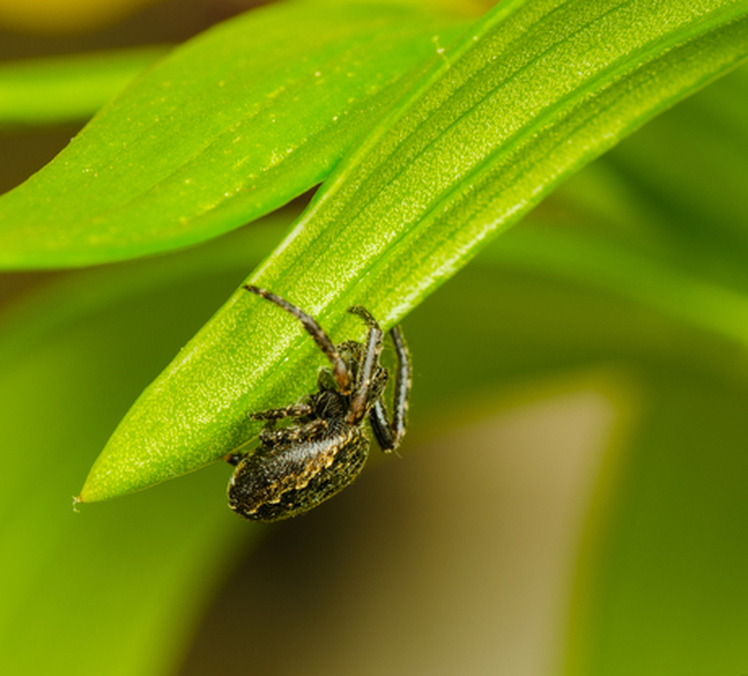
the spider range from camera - 0.05 m
